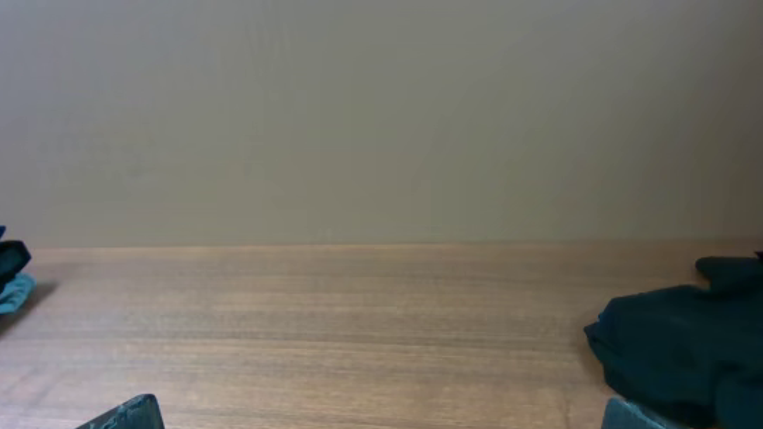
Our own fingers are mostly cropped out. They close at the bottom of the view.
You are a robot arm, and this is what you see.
The photo places the dark garment near <724, 353> at a depth of 33.9 cm.
Relative to the jaws, the side-to-side position of the dark garment near <724, 353> is 24.7 cm to the right.
